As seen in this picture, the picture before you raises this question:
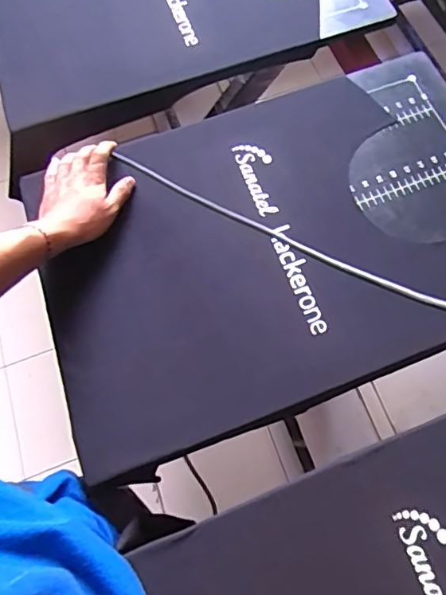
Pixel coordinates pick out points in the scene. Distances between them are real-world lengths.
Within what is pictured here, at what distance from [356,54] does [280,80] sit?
1.028ft

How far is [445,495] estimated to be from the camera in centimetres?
52.8

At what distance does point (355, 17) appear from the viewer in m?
0.770

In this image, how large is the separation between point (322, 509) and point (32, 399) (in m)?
1.305

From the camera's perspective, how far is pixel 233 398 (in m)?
0.588

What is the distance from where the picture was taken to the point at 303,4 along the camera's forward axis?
2.591ft

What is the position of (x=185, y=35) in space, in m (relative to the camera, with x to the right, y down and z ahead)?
(-0.057, -0.405, 0.789)

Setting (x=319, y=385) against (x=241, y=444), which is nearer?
(x=319, y=385)

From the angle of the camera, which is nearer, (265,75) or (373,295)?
(373,295)

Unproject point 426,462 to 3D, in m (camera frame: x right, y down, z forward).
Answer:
(0.209, 0.167, 0.538)

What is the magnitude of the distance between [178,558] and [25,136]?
59.5 cm

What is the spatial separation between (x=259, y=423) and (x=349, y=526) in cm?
13.3

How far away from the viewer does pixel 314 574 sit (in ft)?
1.723

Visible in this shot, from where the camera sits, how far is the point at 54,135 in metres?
0.794

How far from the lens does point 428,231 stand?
62.5cm

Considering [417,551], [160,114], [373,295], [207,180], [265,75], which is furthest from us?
[265,75]

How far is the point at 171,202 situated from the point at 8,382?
1.180 m

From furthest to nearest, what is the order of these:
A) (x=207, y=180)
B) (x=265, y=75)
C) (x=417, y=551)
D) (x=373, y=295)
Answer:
1. (x=265, y=75)
2. (x=207, y=180)
3. (x=373, y=295)
4. (x=417, y=551)

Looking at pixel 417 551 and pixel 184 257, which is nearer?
pixel 417 551

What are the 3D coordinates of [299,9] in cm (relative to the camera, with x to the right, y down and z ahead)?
(12.1, -45.6, 78.8)

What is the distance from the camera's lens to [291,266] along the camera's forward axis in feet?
2.062

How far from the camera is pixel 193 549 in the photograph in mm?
540

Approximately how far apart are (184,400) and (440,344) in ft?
0.952
